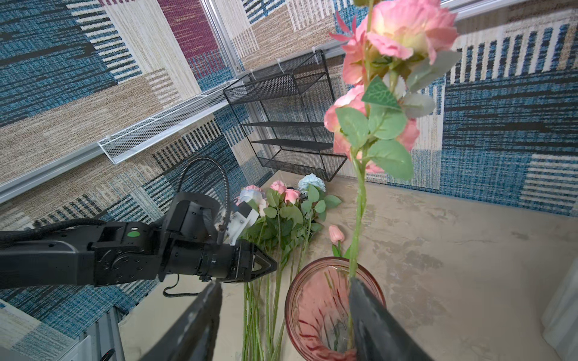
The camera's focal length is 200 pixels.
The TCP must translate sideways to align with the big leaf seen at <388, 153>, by 7.7 centimetres right.
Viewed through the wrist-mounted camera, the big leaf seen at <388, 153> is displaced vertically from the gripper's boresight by 3.5 centimetres up.
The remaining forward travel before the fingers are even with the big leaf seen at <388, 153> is 8.4 centimetres.
